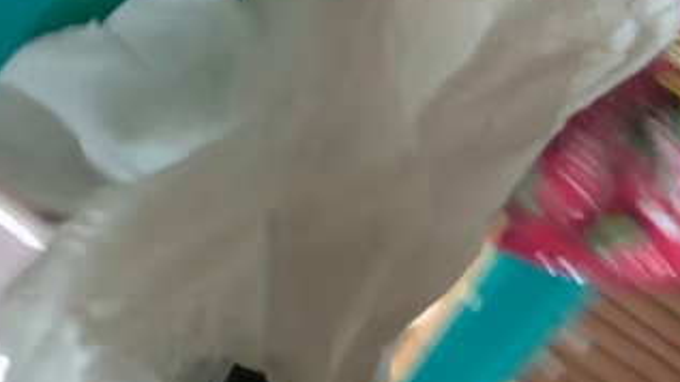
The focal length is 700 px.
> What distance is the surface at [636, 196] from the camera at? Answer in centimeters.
14.2
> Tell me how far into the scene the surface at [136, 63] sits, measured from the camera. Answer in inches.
5.8
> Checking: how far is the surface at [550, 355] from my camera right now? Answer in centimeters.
22.2
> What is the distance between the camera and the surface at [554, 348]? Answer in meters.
0.221
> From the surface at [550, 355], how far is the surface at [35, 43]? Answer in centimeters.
17.1
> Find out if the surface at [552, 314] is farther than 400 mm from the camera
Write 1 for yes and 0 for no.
0
